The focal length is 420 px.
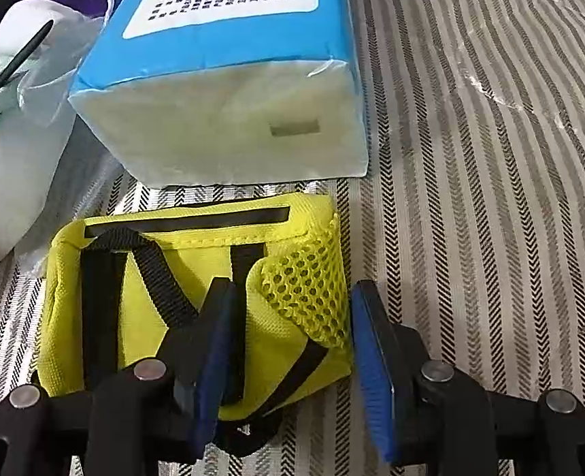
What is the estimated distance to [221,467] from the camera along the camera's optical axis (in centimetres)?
11.5

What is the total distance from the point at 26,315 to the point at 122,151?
0.277 ft

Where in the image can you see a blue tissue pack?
[230, 8]

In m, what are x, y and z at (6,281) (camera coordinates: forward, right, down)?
(0.159, -0.130, 0.024)

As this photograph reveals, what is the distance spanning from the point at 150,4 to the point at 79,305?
0.106 meters

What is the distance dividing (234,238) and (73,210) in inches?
3.46

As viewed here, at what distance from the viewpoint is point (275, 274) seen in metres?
0.113

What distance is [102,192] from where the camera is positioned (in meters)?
0.170

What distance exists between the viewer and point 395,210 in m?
0.142

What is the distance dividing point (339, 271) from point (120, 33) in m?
0.104

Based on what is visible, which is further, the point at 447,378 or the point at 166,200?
the point at 166,200

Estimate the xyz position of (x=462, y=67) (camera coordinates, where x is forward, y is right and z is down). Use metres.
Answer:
(0.165, 0.077, -0.074)

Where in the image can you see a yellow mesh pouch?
[147,287]

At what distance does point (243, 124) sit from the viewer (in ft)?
0.401

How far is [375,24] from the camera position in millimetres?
188

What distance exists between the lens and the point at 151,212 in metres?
0.145

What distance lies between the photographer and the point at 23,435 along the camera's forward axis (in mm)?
60

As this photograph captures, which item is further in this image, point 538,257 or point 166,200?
point 166,200
